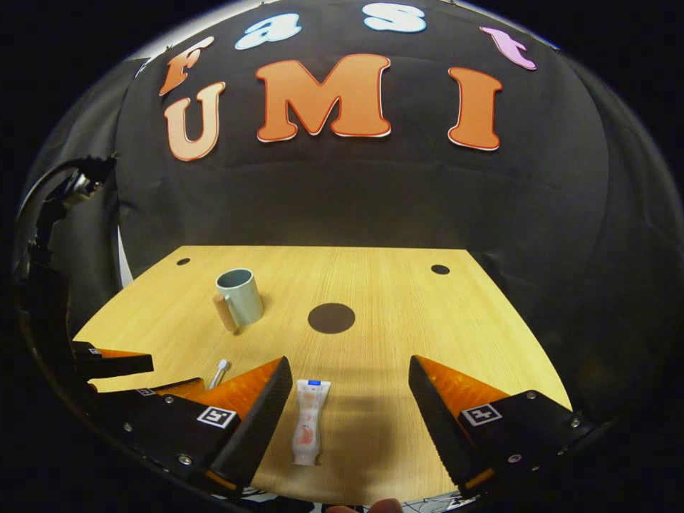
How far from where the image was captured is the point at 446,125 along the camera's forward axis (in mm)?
448

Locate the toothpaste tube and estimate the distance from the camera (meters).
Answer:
(306,421), 0.205 meters

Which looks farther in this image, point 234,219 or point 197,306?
point 234,219

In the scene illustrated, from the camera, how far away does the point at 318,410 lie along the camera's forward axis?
22.5 cm

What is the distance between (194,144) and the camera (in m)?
0.518

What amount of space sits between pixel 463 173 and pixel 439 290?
36.9 centimetres

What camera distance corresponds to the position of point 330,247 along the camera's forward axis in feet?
2.323

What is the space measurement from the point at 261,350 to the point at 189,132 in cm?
72.7

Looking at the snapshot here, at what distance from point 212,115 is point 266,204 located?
0.383 m

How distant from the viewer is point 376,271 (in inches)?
22.21

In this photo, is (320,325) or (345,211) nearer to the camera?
(320,325)

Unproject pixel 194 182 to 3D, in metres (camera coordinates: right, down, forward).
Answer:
(-0.484, -0.281, 0.599)

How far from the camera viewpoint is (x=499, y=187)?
52.8 cm

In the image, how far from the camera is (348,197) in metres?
0.609

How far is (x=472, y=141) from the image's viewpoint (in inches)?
18.20

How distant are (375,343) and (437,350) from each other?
104mm

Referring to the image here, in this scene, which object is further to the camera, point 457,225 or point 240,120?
point 457,225

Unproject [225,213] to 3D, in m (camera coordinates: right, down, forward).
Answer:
(-0.384, -0.163, 0.672)
